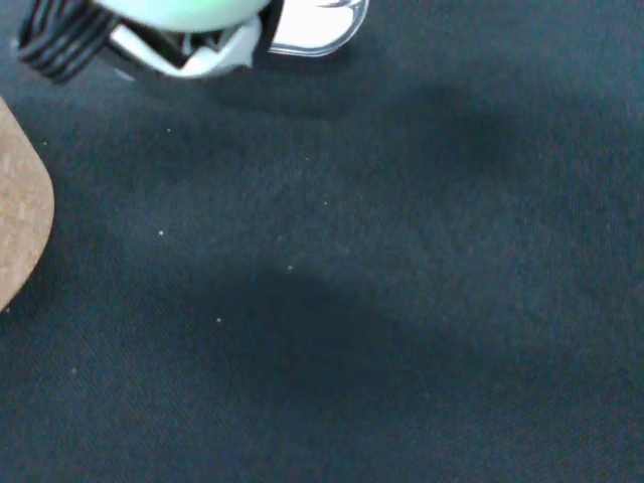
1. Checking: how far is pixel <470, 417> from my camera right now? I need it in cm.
around 11.4 centimetres
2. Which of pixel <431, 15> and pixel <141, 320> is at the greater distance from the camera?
pixel <431, 15>
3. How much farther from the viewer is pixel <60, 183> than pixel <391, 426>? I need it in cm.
around 4.2 centimetres
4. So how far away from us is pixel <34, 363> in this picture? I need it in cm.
around 12.6 centimetres
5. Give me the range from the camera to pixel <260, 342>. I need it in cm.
around 12.5 centimetres
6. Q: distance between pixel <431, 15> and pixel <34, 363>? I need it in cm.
around 14.4 centimetres
